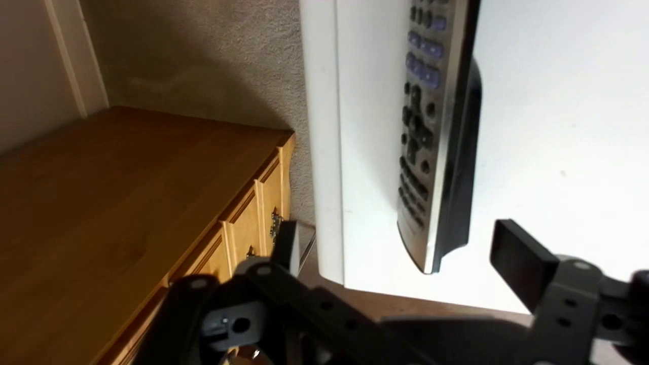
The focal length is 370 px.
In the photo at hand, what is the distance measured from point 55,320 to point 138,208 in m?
0.239

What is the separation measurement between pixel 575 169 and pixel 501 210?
44 millimetres

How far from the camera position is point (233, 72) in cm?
94.1

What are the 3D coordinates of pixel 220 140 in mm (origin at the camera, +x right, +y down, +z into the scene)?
(-264, -111, 919)

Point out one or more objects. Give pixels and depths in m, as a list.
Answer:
- nightstand [558,116]: 0.189 m
- brown wooden desk [127,203]: 0.680 m
- grey remote control [426,152]: 0.174 m

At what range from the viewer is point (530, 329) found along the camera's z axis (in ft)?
0.260

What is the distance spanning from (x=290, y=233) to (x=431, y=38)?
99mm

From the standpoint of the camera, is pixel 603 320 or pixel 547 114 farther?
pixel 547 114

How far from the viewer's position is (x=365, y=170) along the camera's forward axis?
23.2 cm

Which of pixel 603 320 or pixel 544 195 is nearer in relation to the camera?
pixel 603 320

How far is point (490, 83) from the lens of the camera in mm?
187

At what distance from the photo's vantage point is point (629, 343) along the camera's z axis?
0.112m

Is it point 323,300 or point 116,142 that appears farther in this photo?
point 116,142

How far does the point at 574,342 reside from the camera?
7.6cm

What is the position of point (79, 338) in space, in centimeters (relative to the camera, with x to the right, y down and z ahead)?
(-29.6, 18.4, 44.5)

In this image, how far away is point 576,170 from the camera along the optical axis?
0.202 m

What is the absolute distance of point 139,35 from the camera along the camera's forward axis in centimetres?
95.8

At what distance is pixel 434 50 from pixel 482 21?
0.043 metres
